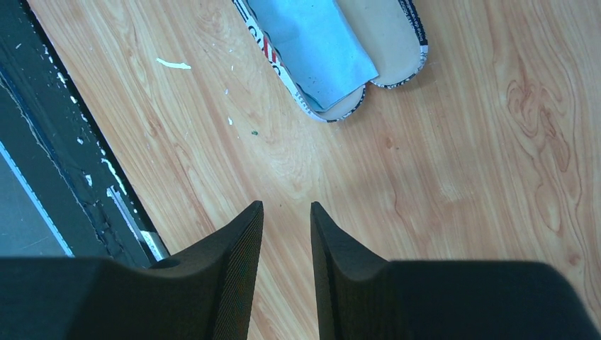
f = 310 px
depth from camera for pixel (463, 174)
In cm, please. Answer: 25.1 cm
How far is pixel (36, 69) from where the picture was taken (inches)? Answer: 12.0 in
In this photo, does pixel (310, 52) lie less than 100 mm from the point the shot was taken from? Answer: no
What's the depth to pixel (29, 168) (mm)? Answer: 342 mm
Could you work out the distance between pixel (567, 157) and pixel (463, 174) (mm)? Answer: 74 mm
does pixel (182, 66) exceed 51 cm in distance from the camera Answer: no
